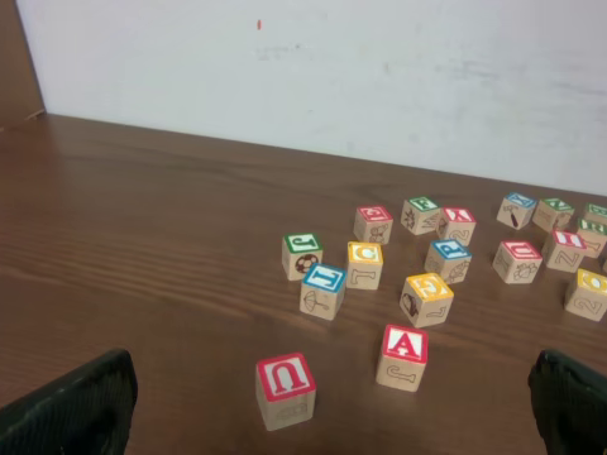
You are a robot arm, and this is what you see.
Q: I'd like to know the width of the cube. I need it in cm.
A: Around 3.0 centimetres.
